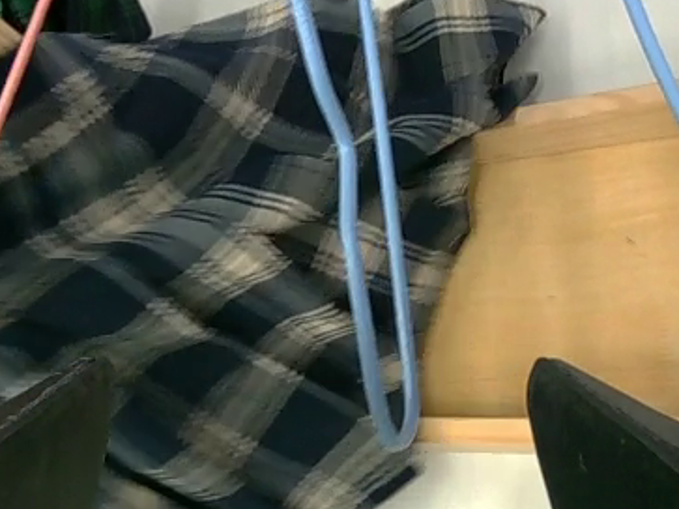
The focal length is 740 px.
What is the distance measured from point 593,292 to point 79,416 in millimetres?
437

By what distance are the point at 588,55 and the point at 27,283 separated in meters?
0.45

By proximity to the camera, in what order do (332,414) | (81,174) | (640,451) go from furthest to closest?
(332,414)
(81,174)
(640,451)

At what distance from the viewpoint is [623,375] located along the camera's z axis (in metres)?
0.48

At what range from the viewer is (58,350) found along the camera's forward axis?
0.36 meters

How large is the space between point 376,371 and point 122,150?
20.7 centimetres

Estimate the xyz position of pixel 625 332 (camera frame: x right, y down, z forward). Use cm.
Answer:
(19.0, 5.2, 48.7)

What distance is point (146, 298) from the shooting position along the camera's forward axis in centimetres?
36.6

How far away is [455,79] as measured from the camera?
504 millimetres

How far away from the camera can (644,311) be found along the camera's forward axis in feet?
1.60

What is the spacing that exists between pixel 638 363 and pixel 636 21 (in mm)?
263

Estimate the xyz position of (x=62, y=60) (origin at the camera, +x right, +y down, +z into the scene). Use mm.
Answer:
(-134, -93, 353)

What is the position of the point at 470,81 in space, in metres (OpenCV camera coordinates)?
(0.089, -0.117, 0.504)

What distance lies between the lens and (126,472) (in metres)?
0.39

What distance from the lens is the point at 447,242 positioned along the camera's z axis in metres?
0.53

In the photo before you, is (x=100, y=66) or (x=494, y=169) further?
(x=494, y=169)

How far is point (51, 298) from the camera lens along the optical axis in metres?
0.35

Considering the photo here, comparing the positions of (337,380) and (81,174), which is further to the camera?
(337,380)

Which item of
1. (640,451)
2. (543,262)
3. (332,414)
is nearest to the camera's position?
(640,451)

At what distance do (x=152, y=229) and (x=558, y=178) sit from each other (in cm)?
31.4

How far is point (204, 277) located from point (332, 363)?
0.369 ft

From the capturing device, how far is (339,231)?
451mm

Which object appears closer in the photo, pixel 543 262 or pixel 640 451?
pixel 640 451
